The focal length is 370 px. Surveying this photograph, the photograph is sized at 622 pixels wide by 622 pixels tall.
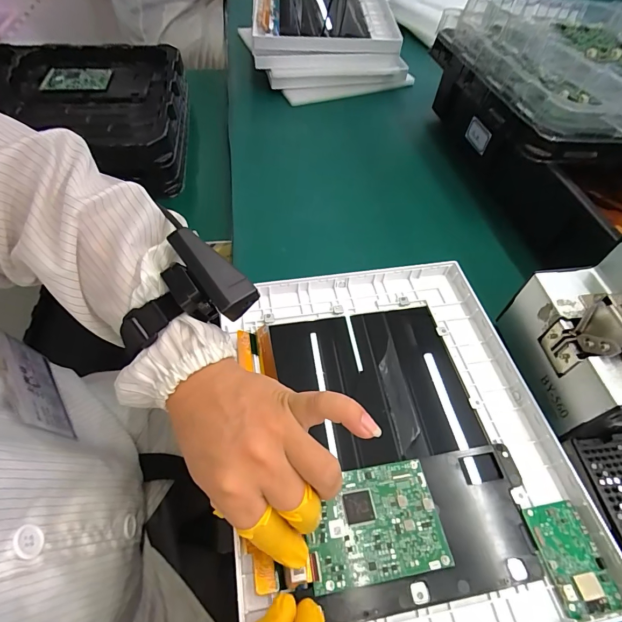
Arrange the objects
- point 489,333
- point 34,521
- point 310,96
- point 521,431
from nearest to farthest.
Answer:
point 34,521 < point 521,431 < point 489,333 < point 310,96

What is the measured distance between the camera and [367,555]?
0.237 meters

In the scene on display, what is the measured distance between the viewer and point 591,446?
301 mm

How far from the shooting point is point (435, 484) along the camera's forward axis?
26.9cm

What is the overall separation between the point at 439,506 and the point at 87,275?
0.987 feet

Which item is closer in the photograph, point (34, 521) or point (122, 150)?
point (34, 521)

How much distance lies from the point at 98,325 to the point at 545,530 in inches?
14.10

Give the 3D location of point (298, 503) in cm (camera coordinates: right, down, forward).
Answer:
(-0.7, 10.7, 19.9)

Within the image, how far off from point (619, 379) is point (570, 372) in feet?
0.101

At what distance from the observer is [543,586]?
0.786 feet

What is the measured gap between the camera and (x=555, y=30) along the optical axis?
1.852ft

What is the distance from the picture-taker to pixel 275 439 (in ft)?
0.672

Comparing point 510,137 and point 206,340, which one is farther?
point 510,137

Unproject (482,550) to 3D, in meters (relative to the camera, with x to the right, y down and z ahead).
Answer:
(0.118, 0.166, 0.249)

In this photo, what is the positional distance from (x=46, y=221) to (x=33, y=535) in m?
0.199

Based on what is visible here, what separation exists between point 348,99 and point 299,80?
10.0 centimetres

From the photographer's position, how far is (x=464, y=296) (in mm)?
387

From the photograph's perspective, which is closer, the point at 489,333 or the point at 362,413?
the point at 362,413

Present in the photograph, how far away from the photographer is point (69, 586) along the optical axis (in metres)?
0.227

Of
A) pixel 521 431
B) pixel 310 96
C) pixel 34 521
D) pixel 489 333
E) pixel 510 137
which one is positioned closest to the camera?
pixel 34 521

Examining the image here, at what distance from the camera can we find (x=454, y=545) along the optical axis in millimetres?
249

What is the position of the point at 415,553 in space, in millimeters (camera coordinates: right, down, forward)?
(70, 163, 240)

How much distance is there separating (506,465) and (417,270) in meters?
0.202
